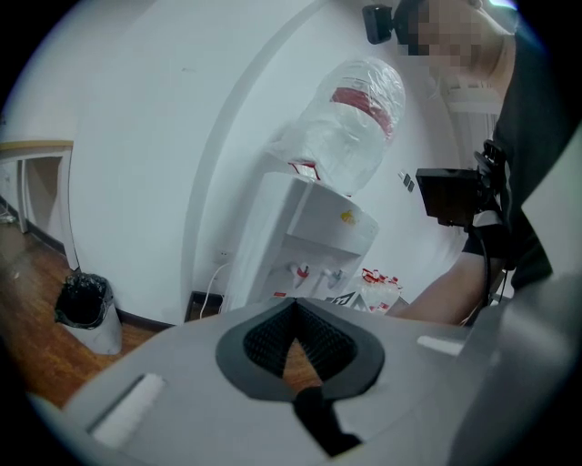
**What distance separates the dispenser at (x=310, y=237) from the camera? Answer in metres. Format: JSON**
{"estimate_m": 0.278}

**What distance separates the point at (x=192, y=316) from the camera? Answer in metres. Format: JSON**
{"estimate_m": 0.636}

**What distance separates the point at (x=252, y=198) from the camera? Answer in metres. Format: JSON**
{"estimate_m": 0.650}

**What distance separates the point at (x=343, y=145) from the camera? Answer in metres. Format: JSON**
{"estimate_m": 0.289}

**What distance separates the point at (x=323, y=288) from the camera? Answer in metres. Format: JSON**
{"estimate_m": 0.397}

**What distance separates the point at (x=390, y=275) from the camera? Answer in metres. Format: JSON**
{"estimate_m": 1.483}

